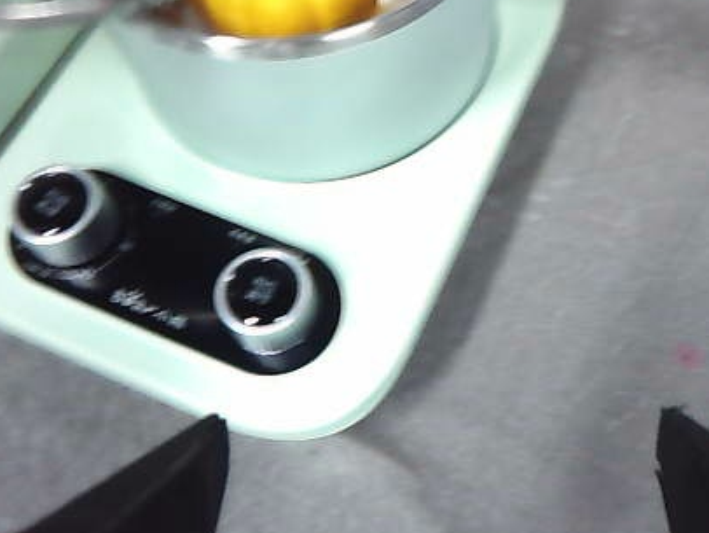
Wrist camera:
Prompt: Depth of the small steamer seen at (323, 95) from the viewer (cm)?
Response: 26 centimetres

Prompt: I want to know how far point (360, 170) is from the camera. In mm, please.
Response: 313 millimetres

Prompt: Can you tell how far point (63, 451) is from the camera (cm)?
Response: 34 centimetres

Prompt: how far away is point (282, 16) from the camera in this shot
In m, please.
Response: 0.31 metres

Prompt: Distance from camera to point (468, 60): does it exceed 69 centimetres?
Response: Nope

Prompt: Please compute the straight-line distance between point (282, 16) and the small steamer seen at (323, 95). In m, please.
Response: 0.06 metres

